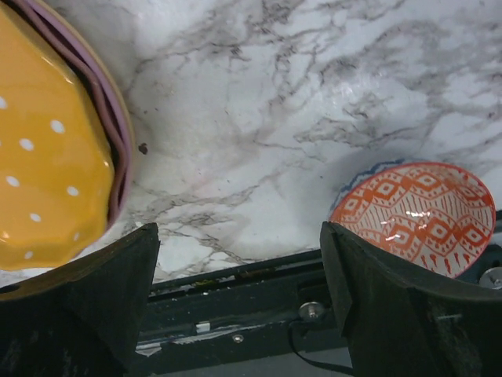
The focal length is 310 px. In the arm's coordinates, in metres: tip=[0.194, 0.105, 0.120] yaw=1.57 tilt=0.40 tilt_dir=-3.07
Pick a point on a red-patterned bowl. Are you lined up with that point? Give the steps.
Red-patterned bowl: at (427, 212)
Where the gripper would land: (250, 151)
Gap right in the picture ≈ 0.143 m
Gap up in the picture ≈ -0.048 m
Picture right, in the arm's axes = (cos(yaw), sin(yaw)) = (cos(1.57), sin(1.57)) = (0.001, 1.000)
Picture up, in the arm's axes = (-sin(yaw), cos(yaw)) = (-1.000, 0.001)
Move = gap right · picture right + gap up · picture up = 0.143 · (0.001, 1.000) + (-0.048) · (-1.000, 0.001) = (0.048, 0.143) m
Goal = tip + move = (0.194, 0.105) + (0.048, 0.143) = (0.242, 0.248) m
Length of the move = √(0.048² + 0.143²) = 0.151 m
Lined up (within 0.02 m)? 0.151 ≥ 0.02, so no
